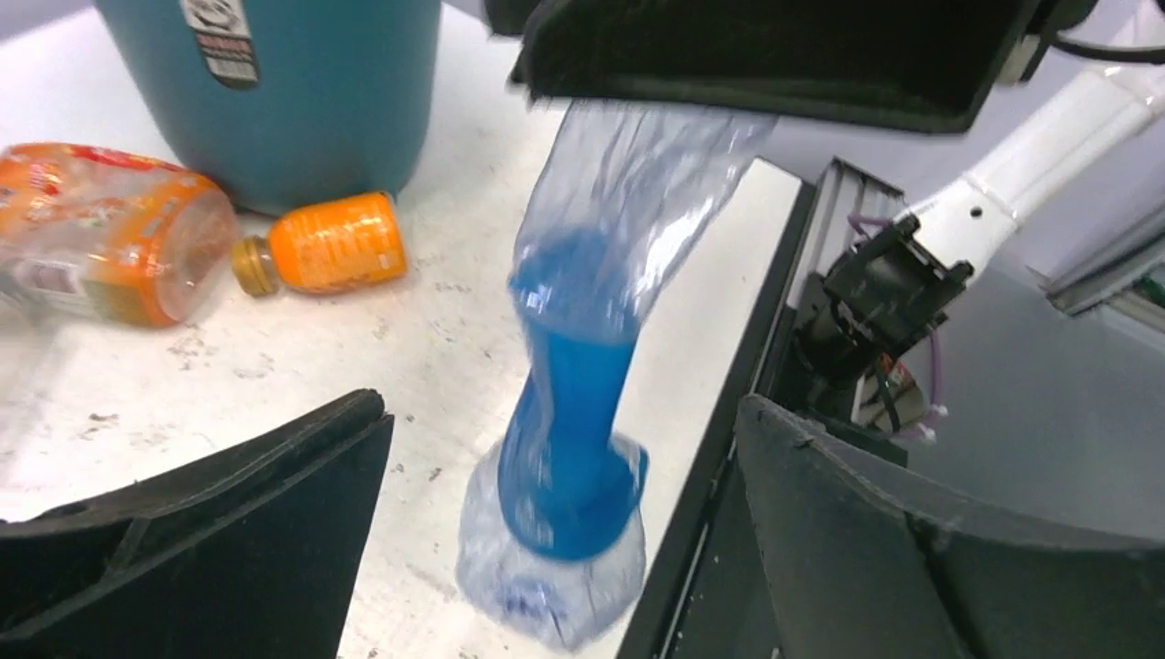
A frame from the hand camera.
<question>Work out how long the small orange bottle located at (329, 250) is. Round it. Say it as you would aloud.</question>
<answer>Eleven centimetres</answer>
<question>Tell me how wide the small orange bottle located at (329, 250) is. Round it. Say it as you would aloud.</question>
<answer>Six centimetres</answer>
